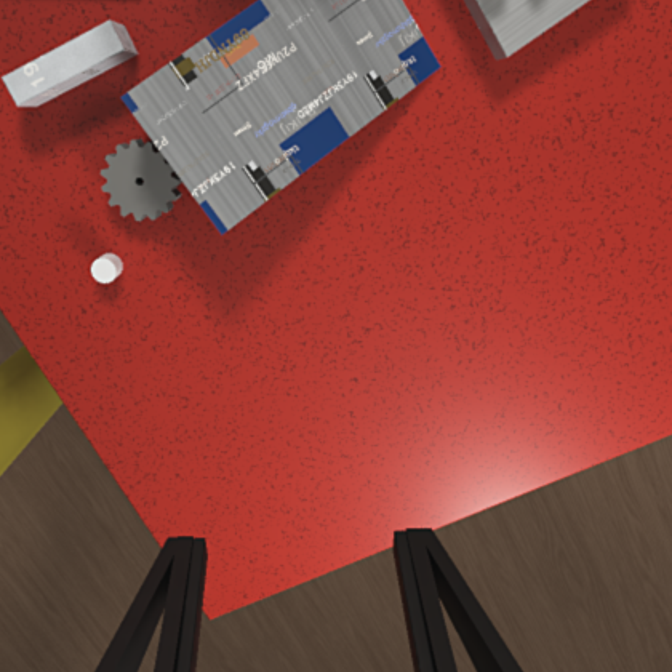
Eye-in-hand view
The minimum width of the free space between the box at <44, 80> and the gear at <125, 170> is 4 cm.
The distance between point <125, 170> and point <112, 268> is 7 cm.
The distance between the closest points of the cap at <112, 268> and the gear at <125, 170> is 3 cm.
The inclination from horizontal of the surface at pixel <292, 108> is 23 deg.
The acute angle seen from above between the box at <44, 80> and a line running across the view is 23 deg.
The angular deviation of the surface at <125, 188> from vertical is 90 deg.
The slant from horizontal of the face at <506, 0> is 0 deg.
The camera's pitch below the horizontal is 72 deg.
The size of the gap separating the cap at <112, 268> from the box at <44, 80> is 10 cm.
